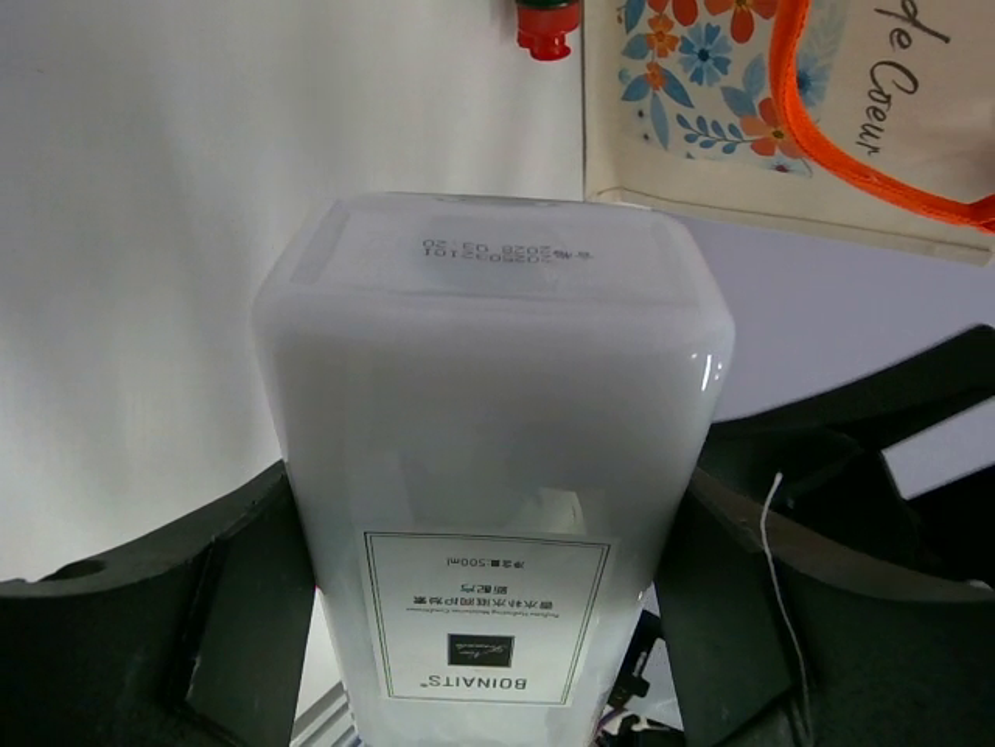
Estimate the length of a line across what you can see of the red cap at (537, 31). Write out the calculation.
True size ~ 2.5 cm
Endpoints: (518, 31), (569, 31)
Size in the image = 569 - 518 = 51 px
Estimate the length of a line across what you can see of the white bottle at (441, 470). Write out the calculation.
True size ~ 6.7 cm
Endpoints: (288, 470), (692, 470)
Size in the image = 692 - 288 = 404 px
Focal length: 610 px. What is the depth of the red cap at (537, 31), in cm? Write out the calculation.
Depth = focal length * true size / size in the image = 610 * 2.5 / 51 = 29.9 cm
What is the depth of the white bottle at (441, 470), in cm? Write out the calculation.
Depth = focal length * true size / size in the image = 610 * 6.7 / 404 = 10.1 cm
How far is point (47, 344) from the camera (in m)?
0.17
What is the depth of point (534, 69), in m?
0.33
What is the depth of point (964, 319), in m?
0.59
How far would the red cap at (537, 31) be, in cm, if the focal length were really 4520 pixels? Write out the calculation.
Depth = focal length * true size / size in the image = 4520 * 2.5 / 51 = 221.6 cm
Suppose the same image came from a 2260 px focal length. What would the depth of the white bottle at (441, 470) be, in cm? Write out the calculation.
Depth = focal length * true size / size in the image = 2260 * 6.7 / 404 = 37.5 cm
